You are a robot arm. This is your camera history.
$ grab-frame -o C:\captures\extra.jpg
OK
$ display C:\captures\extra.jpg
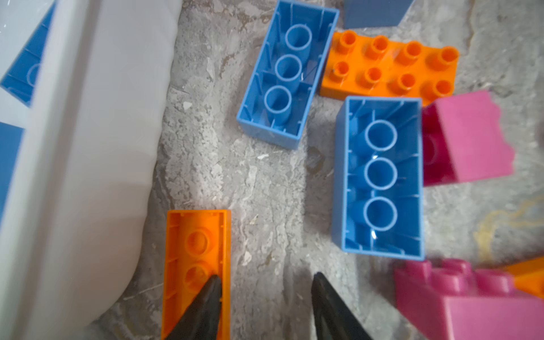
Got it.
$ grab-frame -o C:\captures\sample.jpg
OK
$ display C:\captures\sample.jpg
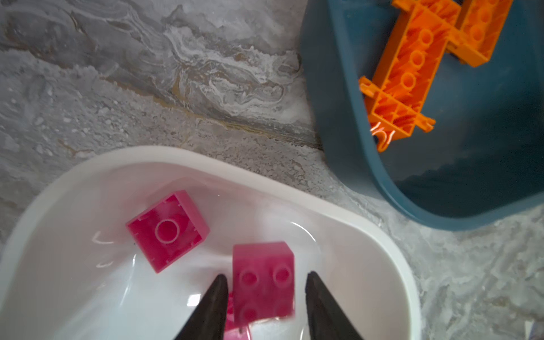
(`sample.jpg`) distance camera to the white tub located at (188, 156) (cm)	7.2
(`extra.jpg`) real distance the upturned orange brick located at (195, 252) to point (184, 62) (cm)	11.2
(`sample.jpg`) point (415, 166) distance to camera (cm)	15.2
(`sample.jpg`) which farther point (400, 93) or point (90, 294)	point (400, 93)
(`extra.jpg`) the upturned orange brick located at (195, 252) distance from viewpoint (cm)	9.8
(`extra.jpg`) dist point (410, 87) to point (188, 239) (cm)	13.1
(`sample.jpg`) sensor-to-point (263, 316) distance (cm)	8.9
